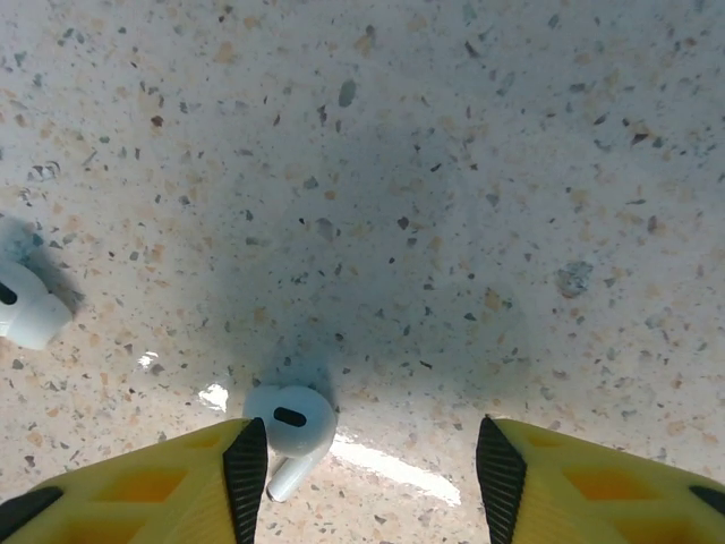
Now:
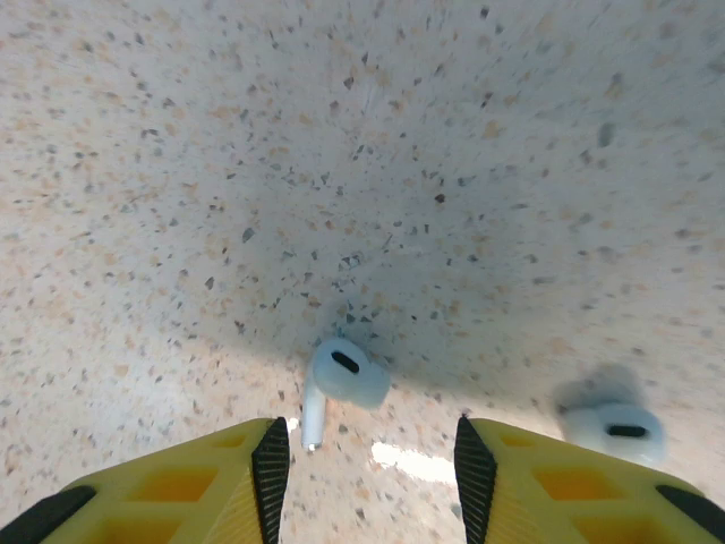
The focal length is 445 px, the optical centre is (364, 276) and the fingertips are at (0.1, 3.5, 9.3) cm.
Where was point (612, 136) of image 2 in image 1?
[354, 97]
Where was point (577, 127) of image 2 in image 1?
[318, 75]
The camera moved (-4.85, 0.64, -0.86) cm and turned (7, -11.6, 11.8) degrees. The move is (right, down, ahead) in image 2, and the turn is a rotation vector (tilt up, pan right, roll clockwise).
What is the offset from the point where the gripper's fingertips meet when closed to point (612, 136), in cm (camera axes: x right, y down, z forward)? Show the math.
Match in image 1: (354, 97)
Lens distortion: small
Corrected for the turn = (354, 97) rotated by (-7, 11.6, -11.8) degrees = (413, 153)
Disparity in x = 413 - 612 = -199 px
Pixels from centre = 413 - 364 = 49 px
Depth = (focal length * move right - pixels from centre * move ahead) / disparity = (445 * (-4.85) - 49 * (-0.86)) / (-199) = (-2158.25 - (-42.14)) / (-199) = -2116.11 / (-199) = 10.6 cm
Right of the camera = (x - centre x) * depth / focal length = (612 - 364) * 10.6 / 445 = 5.9 cm
Down from the camera = (y - centre y) * depth / focal length = (136 - 276) * 10.6 / 445 = -3.3 cm
From the fingertips = (right, down, depth) - fingertips = (5.9, -3.3, 10.6) - (0.1, 3.5, 9.3) = (5.8, -6.8, 1.3) cm
Between the fingers? no
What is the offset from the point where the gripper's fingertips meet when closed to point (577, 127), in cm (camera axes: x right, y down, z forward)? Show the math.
Match in image 1: (318, 75)
Lens distortion: small
Corrected for the turn = (318, 75) rotated by (-7, 11.6, -11.8) degrees = (375, 142)
Disparity in x = 375 - 577 = -202 px
Pixels from centre = 375 - 364 = 11 px
Depth = (focal length * move right - pixels from centre * move ahead) / disparity = (445 * (-4.85) - 11 * (-0.86)) / (-202) = (-2158.25 - (-9.46)) / (-202) = -2148.79 / (-202) = 10.6 cm
Right of the camera = (x - centre x) * depth / focal length = (577 - 364) * 10.6 / 445 = 5.1 cm
Down from the camera = (y - centre y) * depth / focal length = (127 - 276) * 10.6 / 445 = -3.5 cm
From the fingertips = (right, down, depth) - fingertips = (5.1, -3.5, 10.6) - (0.1, 3.5, 9.3) = (5.0, -7.0, 1.3) cm
Between the fingers? no
